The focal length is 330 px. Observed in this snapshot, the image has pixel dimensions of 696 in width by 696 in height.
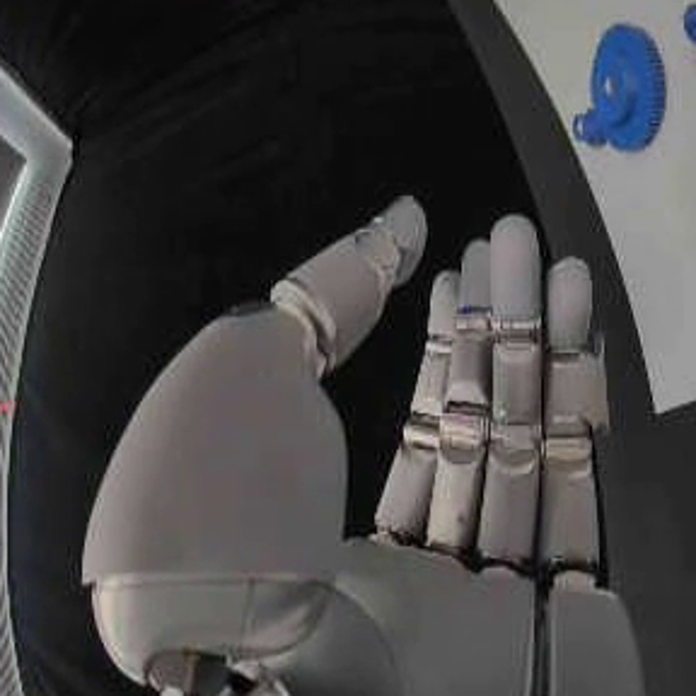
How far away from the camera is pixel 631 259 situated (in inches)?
6.62

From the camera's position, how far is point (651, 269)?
14.9cm

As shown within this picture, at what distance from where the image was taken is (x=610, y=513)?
23.5 centimetres

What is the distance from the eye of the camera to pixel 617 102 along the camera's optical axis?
0.409ft

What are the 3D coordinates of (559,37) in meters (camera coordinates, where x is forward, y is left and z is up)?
(0.186, -0.168, 0.202)

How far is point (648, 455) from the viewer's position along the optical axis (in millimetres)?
176

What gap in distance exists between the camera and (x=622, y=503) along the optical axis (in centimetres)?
21.4

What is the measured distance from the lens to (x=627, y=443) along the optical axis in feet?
0.68

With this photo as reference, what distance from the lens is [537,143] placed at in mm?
309

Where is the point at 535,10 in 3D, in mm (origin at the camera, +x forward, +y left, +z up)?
(207, -166, 245)

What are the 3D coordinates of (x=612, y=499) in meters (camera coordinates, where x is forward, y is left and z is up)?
(0.231, -0.245, -0.112)

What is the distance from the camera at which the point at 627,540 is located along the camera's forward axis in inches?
7.92
